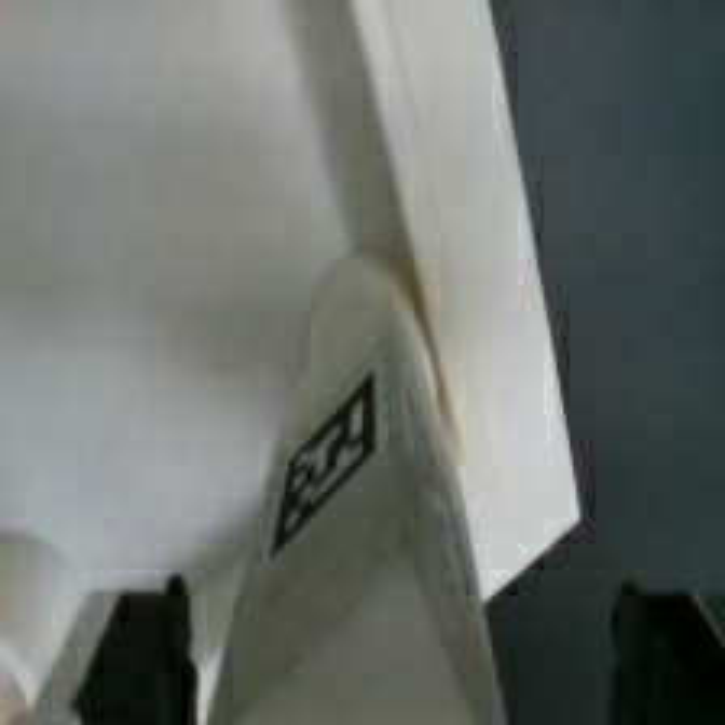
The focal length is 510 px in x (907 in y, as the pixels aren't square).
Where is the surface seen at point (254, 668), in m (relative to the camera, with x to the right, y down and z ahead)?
(-0.015, 0.023, 0.068)

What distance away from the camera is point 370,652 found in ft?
0.21

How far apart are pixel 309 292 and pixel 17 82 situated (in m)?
0.08

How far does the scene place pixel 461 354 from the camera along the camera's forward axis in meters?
0.13

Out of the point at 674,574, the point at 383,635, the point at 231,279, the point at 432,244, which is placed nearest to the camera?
the point at 383,635

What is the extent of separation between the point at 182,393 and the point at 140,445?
16 mm

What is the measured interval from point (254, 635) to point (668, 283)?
0.15 metres

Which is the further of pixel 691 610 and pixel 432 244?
pixel 432 244

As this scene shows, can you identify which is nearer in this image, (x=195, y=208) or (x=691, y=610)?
(x=691, y=610)

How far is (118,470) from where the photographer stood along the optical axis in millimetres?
153

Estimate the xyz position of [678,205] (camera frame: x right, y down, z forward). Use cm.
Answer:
(9.7, -2.7, 16.1)

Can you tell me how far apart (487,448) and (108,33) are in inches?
4.48

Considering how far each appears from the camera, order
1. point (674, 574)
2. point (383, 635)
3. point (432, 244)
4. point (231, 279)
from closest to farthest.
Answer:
point (383, 635), point (432, 244), point (231, 279), point (674, 574)

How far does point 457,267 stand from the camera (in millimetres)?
125

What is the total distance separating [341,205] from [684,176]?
0.11 meters

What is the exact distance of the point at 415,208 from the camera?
121mm

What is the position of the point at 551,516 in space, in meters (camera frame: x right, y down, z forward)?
(0.051, 0.025, 0.142)

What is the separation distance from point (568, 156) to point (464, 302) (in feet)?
0.17

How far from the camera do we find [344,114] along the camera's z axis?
140 millimetres

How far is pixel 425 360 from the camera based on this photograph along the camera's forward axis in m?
0.13

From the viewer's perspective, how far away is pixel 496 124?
0.389 feet

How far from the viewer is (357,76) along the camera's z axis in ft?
0.46

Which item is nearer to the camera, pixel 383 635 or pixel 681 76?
pixel 383 635
